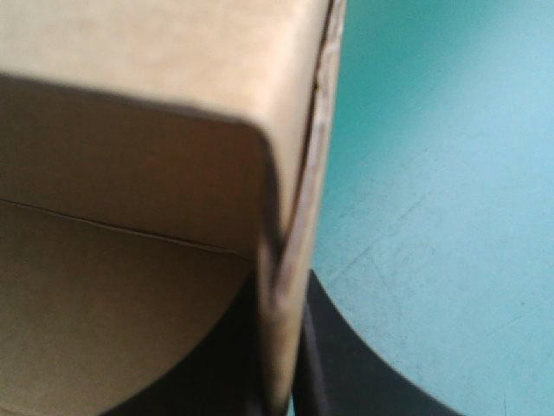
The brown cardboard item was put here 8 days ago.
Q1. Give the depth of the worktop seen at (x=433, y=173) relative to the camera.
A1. 11.2in

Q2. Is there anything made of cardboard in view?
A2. Yes, there is a cardboard object in view.

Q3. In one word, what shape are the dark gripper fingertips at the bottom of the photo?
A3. Triangular

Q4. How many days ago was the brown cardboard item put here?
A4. It was put here 8 days ago.

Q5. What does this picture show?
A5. A close-up of a brown cardboard box on a blue-green surface, with dark gripper fingers at the bottom edge.

